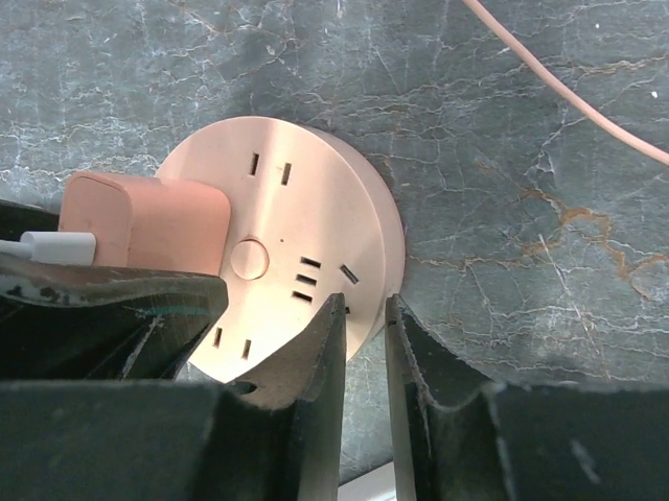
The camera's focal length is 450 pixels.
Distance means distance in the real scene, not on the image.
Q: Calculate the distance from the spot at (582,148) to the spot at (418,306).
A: Roughly 8.1 centimetres.
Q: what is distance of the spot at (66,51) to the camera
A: Roughly 22.8 centimetres.
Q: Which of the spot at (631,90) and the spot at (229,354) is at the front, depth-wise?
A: The spot at (631,90).
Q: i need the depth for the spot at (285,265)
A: Roughly 15.9 centimetres.
